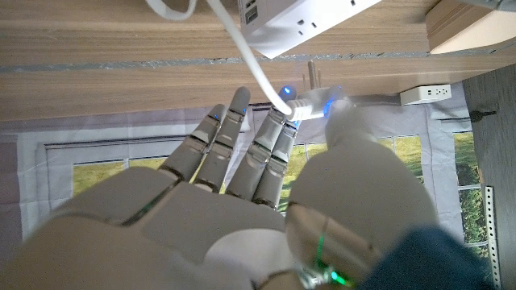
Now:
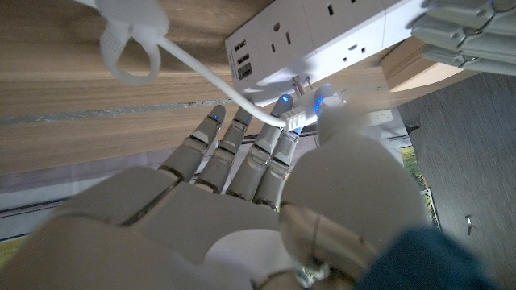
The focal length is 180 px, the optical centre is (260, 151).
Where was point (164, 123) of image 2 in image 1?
[194, 79]
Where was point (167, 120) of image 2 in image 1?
[197, 76]
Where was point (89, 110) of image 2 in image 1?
[135, 61]
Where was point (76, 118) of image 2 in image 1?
[127, 68]
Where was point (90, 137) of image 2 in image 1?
[139, 88]
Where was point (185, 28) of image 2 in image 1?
out of view
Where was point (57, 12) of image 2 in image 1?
out of view
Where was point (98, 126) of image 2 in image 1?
[143, 78]
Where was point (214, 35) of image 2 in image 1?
out of view
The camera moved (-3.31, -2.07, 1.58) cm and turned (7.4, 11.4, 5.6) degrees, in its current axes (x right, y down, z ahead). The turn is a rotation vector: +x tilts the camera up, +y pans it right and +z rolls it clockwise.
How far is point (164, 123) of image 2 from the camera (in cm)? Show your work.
Match in image 1: (194, 79)
Lens distortion: small, but non-square pixels can throw off triangulation
Depth by eye ≈ 26.3 cm
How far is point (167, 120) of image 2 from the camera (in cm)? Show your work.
Match in image 1: (197, 76)
Lens distortion: small, but non-square pixels can throw off triangulation
Depth by eye ≈ 25.5 cm
